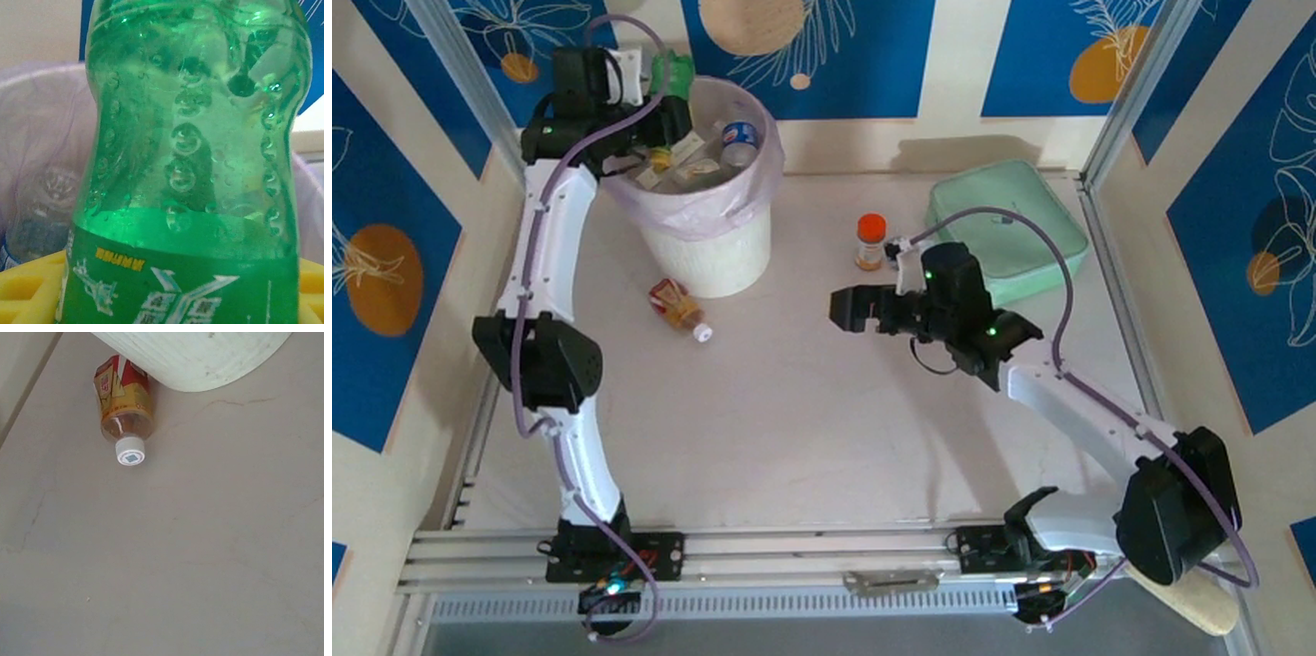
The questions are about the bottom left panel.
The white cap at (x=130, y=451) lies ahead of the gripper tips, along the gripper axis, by 27.7 cm.
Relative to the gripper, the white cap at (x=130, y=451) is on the left.
